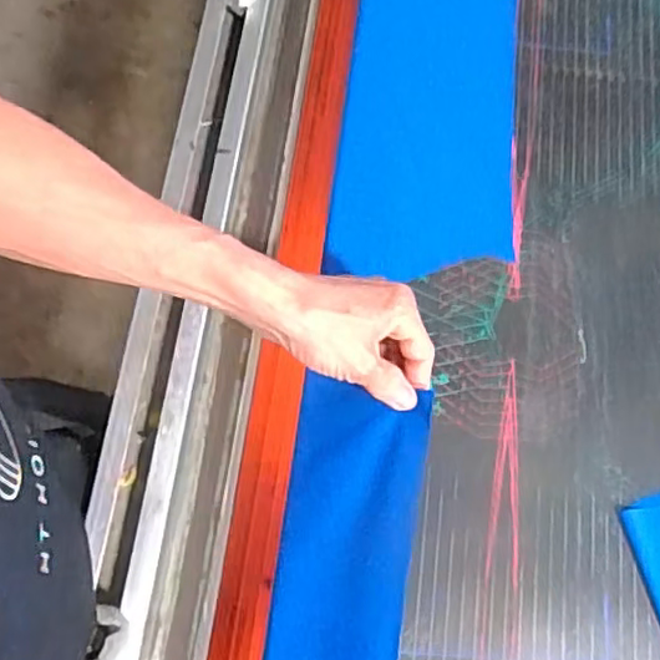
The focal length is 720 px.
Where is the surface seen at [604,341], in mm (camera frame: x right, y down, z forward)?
(209, 9, 532)

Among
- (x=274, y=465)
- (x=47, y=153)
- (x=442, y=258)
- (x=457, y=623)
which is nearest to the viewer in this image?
(x=47, y=153)

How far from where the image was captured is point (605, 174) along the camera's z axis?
0.58 metres

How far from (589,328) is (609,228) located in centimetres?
8.6

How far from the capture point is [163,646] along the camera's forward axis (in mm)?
477

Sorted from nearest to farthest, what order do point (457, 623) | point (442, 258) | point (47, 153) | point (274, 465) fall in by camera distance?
point (47, 153), point (457, 623), point (442, 258), point (274, 465)

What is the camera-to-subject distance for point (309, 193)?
3.012 feet

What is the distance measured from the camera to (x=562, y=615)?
1.537 ft

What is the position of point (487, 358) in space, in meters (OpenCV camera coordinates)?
(0.119, 0.021, 0.535)

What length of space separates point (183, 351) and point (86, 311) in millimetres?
877

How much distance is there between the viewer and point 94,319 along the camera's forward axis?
132.3 cm

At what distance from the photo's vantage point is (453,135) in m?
0.61

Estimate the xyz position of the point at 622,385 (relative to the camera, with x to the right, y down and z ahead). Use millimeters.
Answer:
(219, 41, 523)

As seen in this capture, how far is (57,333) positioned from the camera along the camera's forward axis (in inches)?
52.20

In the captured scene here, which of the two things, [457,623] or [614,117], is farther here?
[614,117]

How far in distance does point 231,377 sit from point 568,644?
0.968 feet

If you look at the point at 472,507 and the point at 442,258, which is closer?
the point at 472,507

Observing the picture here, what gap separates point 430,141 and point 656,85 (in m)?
0.20

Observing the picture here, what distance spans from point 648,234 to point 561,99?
0.14 m

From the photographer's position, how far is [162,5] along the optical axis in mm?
1582

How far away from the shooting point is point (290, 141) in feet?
1.97

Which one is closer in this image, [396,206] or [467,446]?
[467,446]

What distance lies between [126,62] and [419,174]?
1182 mm
